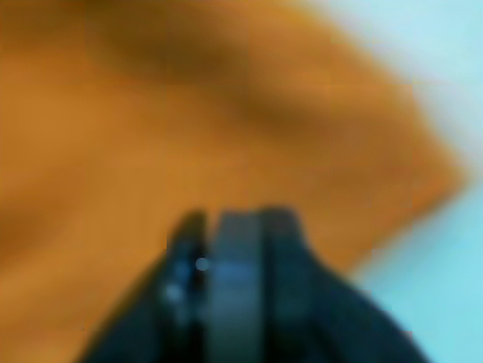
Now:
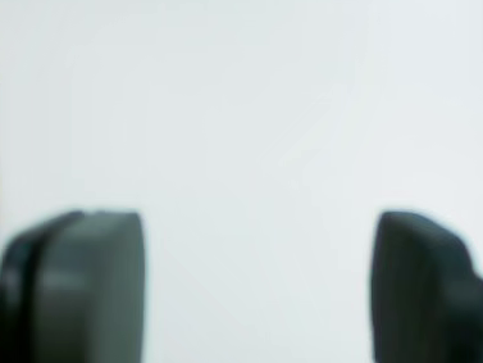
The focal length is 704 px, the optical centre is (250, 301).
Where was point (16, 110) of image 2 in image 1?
out of view
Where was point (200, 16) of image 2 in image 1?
out of view
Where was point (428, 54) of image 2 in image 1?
out of view
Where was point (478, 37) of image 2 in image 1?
out of view
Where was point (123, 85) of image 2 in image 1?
out of view
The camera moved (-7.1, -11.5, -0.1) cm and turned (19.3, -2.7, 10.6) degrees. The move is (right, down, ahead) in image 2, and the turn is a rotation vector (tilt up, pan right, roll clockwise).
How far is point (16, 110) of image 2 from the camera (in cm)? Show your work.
In image 1: out of view, so can't triangulate
Depth by eye ≈ 28.0 cm
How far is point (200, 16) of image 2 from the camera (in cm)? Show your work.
In image 1: out of view, so can't triangulate
Depth by eye ≈ 27.5 cm
